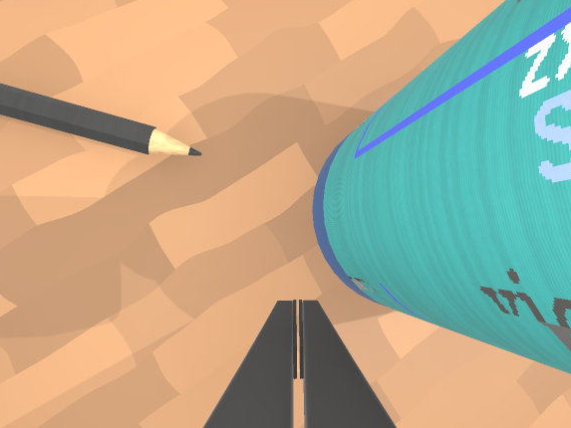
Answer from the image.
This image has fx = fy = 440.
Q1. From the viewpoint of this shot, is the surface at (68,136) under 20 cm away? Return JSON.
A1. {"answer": true}

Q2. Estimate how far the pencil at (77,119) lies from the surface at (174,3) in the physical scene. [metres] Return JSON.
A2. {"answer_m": 0.047}

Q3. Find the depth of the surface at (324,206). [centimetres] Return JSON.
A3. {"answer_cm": 12.2}

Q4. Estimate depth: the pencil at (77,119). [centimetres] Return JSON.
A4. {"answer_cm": 12.2}

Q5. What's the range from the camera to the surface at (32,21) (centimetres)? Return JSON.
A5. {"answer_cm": 13.0}

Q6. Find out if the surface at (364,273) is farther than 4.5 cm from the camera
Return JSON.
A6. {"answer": true}

